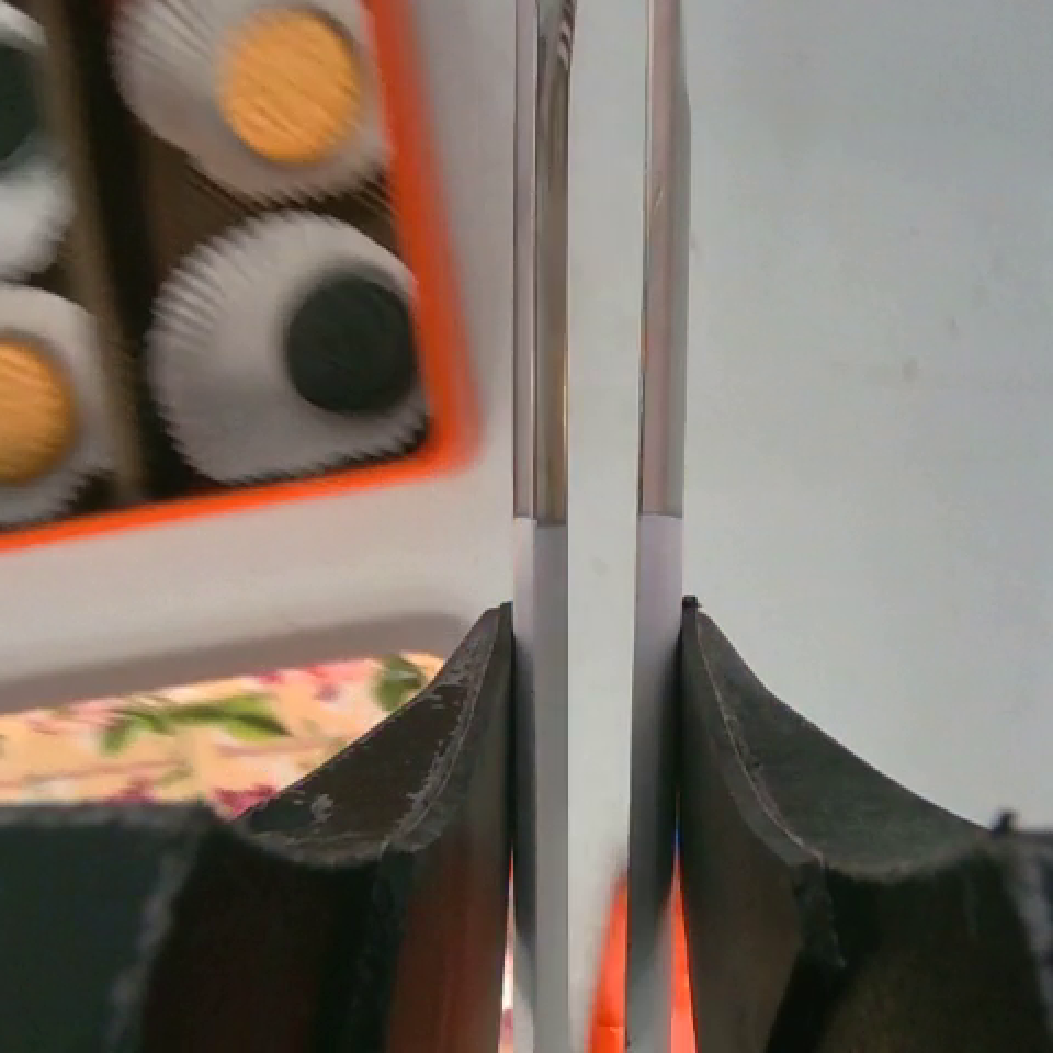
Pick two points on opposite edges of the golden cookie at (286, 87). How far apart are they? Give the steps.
True span ≈ 4.8 cm
Opposite edges: (220, 87), (360, 87)
Span in the image = 360 − 220 = 140 px
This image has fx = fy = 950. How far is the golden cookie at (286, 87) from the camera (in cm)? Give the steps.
Depth = focal length × true span ÷ span in the image = 950 × 4.8 ÷ 140 = 32.6 cm
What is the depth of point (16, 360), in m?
0.33
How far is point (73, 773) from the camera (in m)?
0.34
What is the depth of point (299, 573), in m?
0.34
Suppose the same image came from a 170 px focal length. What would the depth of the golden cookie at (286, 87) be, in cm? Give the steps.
Depth = focal length × true span ÷ span in the image = 170 × 4.8 ÷ 140 = 5.8 cm
